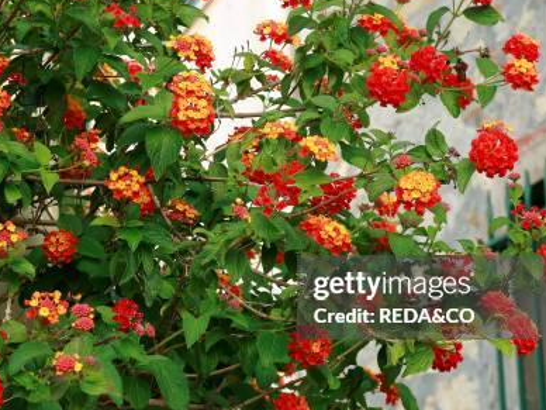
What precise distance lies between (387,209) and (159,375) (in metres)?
0.70

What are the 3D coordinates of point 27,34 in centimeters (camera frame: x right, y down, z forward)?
(-57, -39, 376)

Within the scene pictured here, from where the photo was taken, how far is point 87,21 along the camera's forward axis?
3539mm

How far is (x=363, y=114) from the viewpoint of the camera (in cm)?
390

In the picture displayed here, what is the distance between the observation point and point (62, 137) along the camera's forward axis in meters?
3.89

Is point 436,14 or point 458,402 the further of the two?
point 458,402

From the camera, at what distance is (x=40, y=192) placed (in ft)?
13.0

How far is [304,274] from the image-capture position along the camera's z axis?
3.58 meters

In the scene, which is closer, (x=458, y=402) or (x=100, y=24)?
(x=100, y=24)

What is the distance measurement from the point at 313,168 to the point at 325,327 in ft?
1.16

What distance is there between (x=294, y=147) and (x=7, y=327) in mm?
819

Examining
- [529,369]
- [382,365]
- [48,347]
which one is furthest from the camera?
[529,369]

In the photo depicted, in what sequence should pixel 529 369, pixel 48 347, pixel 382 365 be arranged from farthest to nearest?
pixel 529 369
pixel 382 365
pixel 48 347

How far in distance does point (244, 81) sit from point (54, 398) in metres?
1.30

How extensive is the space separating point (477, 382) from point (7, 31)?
252cm

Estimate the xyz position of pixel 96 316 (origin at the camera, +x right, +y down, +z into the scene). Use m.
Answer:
(-0.40, 0.25, 3.68)

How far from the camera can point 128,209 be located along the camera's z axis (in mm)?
3665

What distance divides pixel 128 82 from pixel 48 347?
34.7 inches

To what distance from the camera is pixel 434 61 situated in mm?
3852

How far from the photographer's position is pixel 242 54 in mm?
4151

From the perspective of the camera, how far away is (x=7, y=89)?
3.95m

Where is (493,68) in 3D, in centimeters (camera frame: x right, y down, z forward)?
(52, -32, 387)

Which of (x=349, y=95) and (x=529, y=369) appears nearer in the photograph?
(x=349, y=95)
